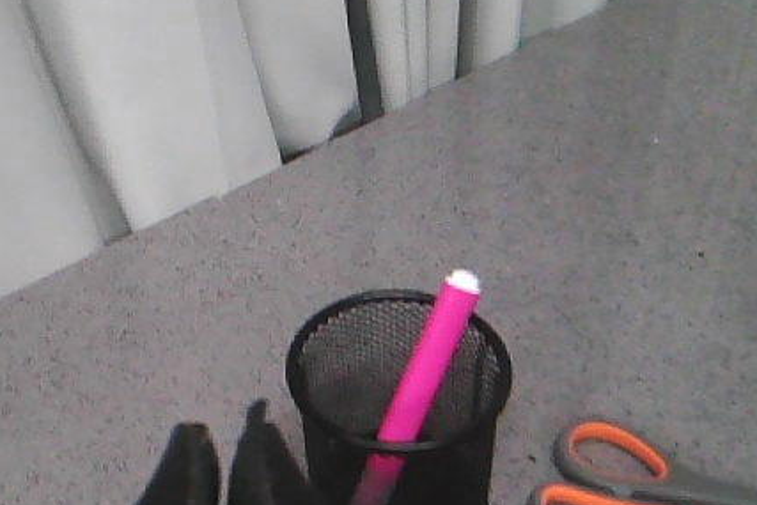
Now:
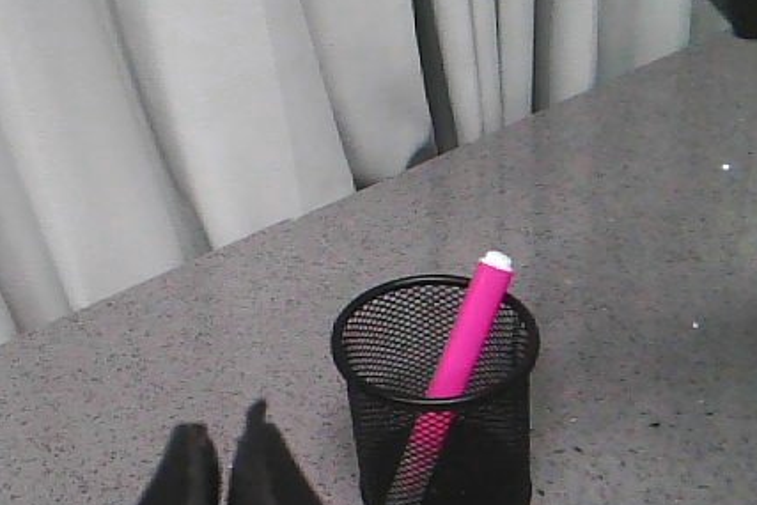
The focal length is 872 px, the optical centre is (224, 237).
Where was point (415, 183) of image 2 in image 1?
[345, 156]
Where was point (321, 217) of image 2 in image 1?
[249, 193]
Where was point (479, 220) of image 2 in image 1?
[413, 198]
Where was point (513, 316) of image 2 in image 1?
[478, 338]
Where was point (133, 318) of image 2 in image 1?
[50, 312]
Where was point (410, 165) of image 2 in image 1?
[336, 133]
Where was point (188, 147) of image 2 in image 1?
[106, 123]
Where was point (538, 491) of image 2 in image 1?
out of view
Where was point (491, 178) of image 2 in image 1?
[423, 150]
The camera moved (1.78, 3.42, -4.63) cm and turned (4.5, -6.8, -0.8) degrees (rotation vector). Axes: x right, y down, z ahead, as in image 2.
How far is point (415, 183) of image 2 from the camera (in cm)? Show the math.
In image 1: (345, 156)
Lens distortion: small
With the camera's turn undone = (345, 156) rotated by (-4.5, 6.8, 0.8) degrees = (453, 226)
Parallax in y = 226 - 183 = 43 px
Pixels from centre = 226 - 237 = -11 px
Depth = (focal length * move down - pixels from centre * move ahead) / parallax = (872 * 3.42 - (-11) * (-4.63)) / 43 = (2982.24 - 50.93) / 43 = 2931.31 / 43 = 68.2 cm
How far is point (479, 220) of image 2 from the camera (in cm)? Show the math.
In image 1: (413, 198)
Lens distortion: small
With the camera's turn undone = (413, 198) rotated by (-4.5, 6.8, 0.8) degrees = (525, 270)
Parallax in y = 270 - 220 = 50 px
Pixels from centre = 270 - 237 = 33 px
Depth = (focal length * move down - pixels from centre * move ahead) / parallax = (872 * 3.42 - 33 * (-4.63)) / 50 = (2982.24 - (-152.79)) / 50 = 3135.03 / 50 = 62.7 cm
